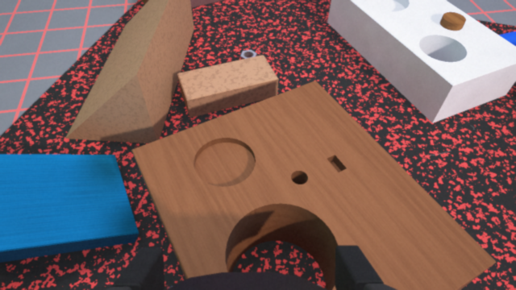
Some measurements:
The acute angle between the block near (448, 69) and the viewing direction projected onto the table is 26 deg.
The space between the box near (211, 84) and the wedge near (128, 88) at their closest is 5 mm.
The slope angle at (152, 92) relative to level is 90 deg.
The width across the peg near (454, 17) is 18 mm.
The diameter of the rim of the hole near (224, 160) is 34 mm.
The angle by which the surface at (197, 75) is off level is 0 deg.
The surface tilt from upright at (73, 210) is 61 deg.
